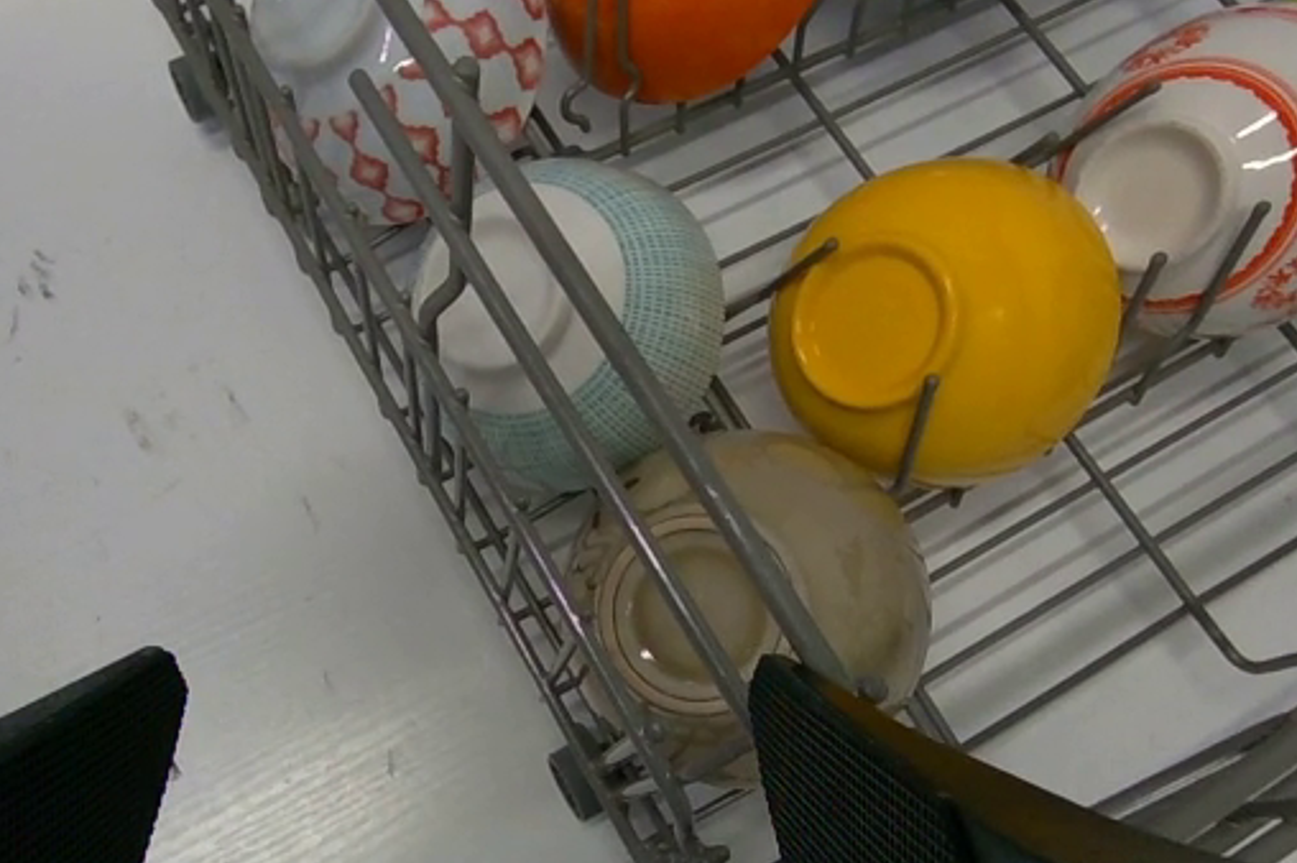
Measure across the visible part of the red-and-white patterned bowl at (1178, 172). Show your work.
Real size ≈ 9.8 cm
Edges: (1191, 24), (1191, 315)
Size in pixels = 315 − 24 = 291 px
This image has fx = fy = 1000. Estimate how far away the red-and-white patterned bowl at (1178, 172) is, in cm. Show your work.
Distance = focal length × real size / size in pixels = 1000 × 9.8 / 291 = 33.7 cm
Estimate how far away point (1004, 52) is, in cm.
44.7
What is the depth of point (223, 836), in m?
0.35
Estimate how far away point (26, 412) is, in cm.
40.0
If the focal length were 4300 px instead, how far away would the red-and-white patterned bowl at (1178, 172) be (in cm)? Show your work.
Distance = focal length × real size / size in pixels = 4300 × 9.8 / 291 = 144.8 cm
